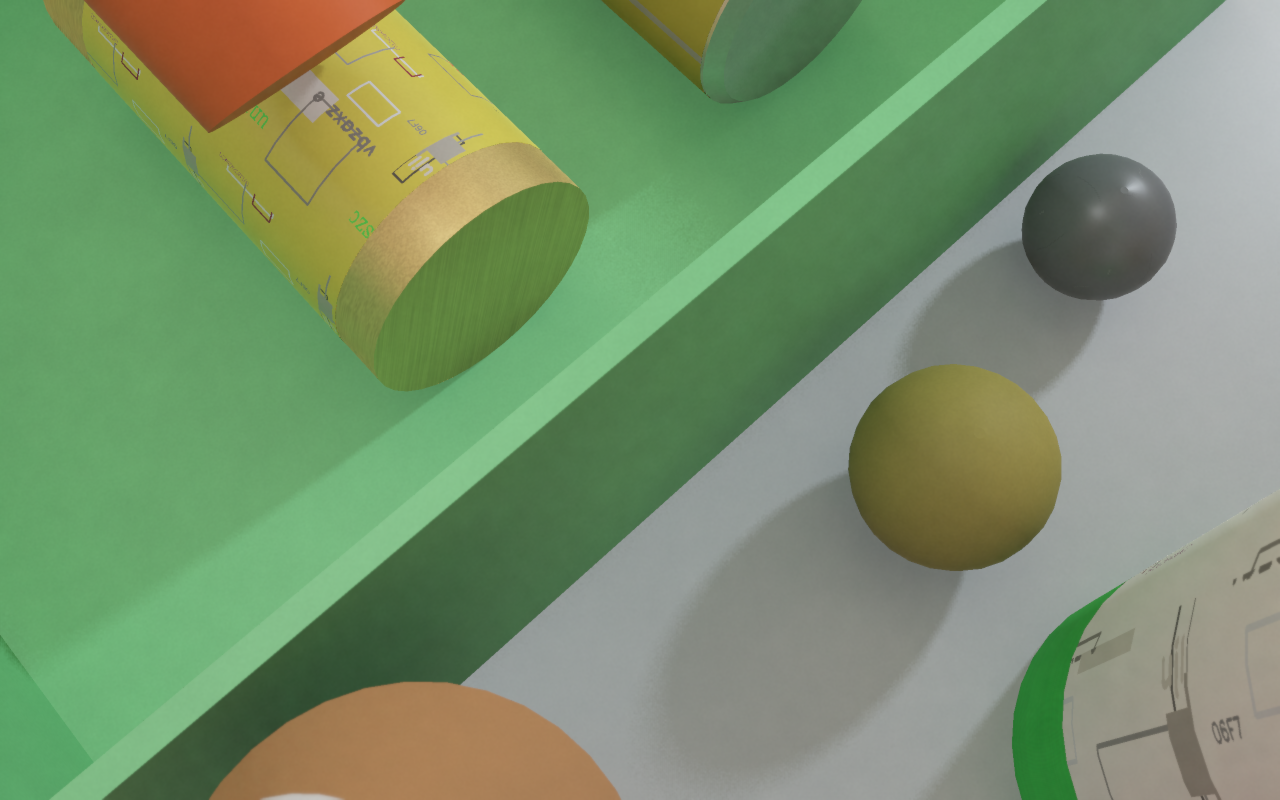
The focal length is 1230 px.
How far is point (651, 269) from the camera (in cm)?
35.2
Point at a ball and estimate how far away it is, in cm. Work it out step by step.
Pixel: (1099, 227)
Edges: (1099, 154), (1099, 299)
Apparent span = 299 - 154 = 145 px
Real span: about 3.8 cm
Depth = focal length * real span / apparent span = 1230 * 3.8 / 145 = 32.2 cm
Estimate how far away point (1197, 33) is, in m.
0.39
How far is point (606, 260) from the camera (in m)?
0.35
